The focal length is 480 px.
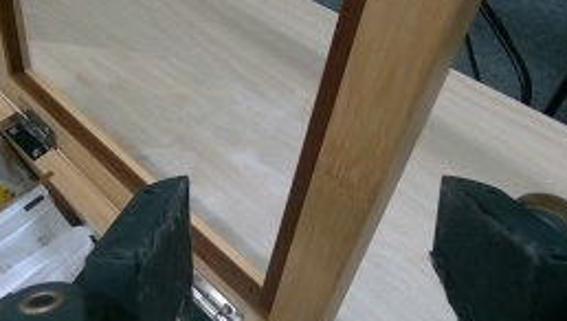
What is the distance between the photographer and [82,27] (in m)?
0.206

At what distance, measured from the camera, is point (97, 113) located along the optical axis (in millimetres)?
217

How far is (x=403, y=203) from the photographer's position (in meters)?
0.301

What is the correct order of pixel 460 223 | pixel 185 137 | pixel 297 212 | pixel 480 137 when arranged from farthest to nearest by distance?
pixel 480 137 → pixel 185 137 → pixel 297 212 → pixel 460 223

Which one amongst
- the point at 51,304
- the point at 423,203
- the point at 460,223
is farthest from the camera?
the point at 423,203

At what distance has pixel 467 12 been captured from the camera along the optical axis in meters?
0.092

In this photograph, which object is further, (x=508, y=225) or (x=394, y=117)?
(x=394, y=117)

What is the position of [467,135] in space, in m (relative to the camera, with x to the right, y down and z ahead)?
(0.127, -0.017, 0.334)

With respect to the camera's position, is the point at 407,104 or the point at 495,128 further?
the point at 495,128

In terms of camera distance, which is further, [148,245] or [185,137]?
[185,137]

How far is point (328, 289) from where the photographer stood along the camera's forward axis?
138 millimetres

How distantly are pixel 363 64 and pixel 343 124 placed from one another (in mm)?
15

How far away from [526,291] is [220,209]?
0.125 meters

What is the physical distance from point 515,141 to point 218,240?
0.238 meters

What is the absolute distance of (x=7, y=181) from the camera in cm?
24.9

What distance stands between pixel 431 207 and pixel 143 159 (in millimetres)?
181

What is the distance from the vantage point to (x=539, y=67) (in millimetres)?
1282

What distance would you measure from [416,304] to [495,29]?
130.9 cm

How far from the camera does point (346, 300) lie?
0.862 feet

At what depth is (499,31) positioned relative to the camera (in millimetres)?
1362

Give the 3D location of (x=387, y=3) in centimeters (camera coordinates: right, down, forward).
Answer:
(2.0, -3.0, 9.4)

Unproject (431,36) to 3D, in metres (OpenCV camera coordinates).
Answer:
(0.028, -0.023, 0.092)

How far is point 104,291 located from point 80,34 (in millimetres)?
171
